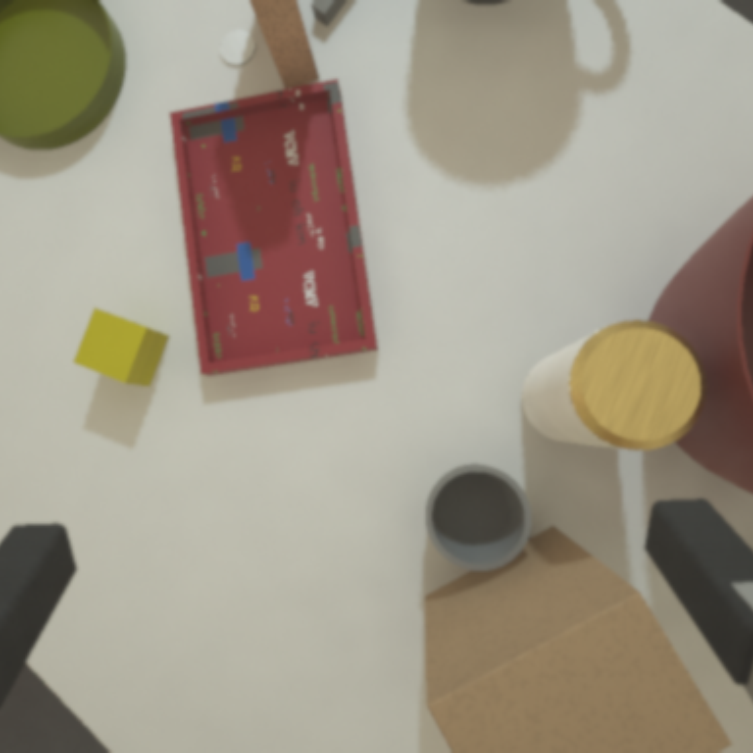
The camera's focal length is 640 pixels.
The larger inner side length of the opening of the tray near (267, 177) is 160 mm.
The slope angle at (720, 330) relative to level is 88 degrees.
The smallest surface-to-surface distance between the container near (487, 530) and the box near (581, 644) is 5 mm.
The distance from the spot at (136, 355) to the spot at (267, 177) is 142 mm.
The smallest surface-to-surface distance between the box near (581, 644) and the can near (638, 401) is 50 mm.
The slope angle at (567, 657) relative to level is 0 degrees.
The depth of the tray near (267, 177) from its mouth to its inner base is 11 mm.
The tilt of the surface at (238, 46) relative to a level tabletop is 0 degrees.
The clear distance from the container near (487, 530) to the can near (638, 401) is 33 mm.
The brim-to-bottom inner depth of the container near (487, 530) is 42 mm.
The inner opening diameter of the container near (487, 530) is 49 mm.
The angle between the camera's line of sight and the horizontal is 84 degrees.
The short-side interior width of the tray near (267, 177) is 99 mm.
